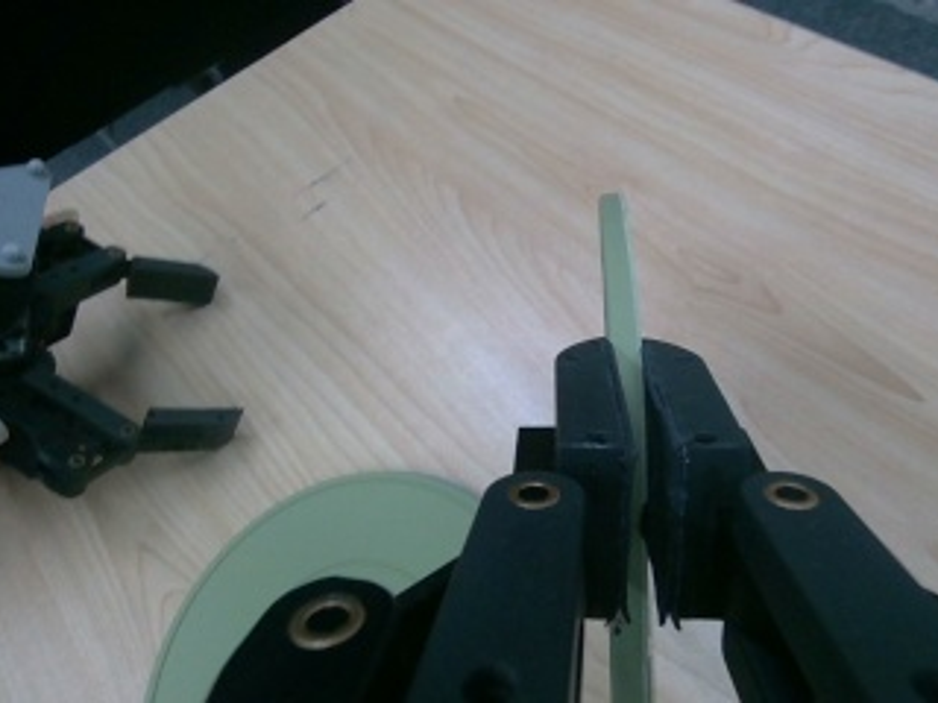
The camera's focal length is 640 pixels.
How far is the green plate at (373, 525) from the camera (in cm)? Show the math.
Actual size ≈ 12.9 cm
Edges: (166, 643), (453, 485)
Apparent size = √((453 − 166)² + (643 − 485)²) = 328 px
Depth = focal length × actual size ÷ apparent size = 640 × 12.9 ÷ 328 = 25.2 cm
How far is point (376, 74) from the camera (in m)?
0.441
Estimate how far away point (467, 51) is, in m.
0.440
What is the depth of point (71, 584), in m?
0.281
